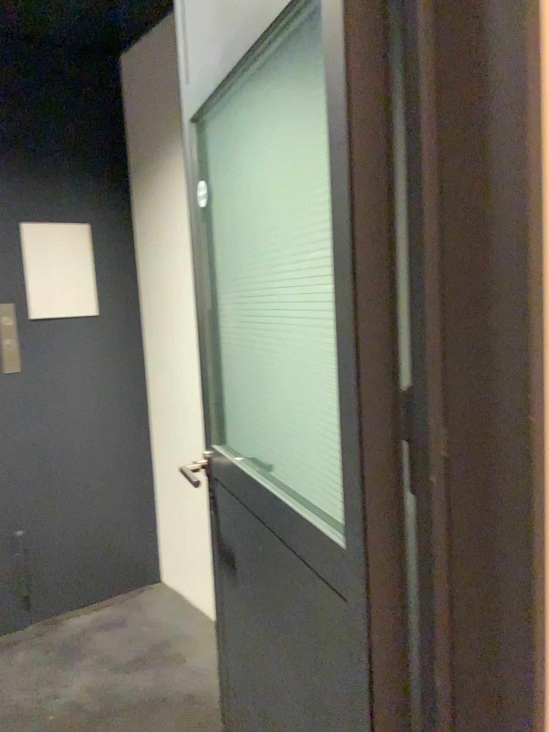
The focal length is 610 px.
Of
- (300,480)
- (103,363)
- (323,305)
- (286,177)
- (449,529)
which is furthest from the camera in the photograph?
(103,363)

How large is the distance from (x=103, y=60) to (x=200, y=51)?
71.2 inches

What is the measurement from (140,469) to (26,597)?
76cm

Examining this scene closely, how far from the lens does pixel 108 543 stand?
3.01m

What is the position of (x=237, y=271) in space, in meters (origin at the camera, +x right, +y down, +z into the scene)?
(-0.08, -0.19, 1.24)

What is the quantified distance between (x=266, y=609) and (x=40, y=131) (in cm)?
236

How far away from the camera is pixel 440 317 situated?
2.39ft

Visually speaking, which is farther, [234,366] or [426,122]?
[234,366]

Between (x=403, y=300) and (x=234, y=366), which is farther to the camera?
(x=234, y=366)

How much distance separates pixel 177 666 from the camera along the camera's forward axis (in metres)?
2.37

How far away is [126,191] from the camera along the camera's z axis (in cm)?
295

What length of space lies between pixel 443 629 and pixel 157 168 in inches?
87.0

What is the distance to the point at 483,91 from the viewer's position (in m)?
0.65

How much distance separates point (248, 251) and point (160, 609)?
2.21 m

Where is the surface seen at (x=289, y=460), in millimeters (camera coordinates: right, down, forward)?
(23, 171, 1078)

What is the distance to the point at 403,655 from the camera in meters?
0.85

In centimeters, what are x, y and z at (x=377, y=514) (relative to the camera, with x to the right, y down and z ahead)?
(14, 21, 83)

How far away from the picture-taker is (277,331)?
1065mm

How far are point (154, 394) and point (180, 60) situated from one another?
5.92 ft

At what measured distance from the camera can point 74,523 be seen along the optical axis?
2.90m

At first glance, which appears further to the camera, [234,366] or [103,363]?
[103,363]

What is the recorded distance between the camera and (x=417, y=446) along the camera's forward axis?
30.6 inches

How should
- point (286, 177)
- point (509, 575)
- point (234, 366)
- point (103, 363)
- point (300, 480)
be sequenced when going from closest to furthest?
point (509, 575), point (286, 177), point (300, 480), point (234, 366), point (103, 363)
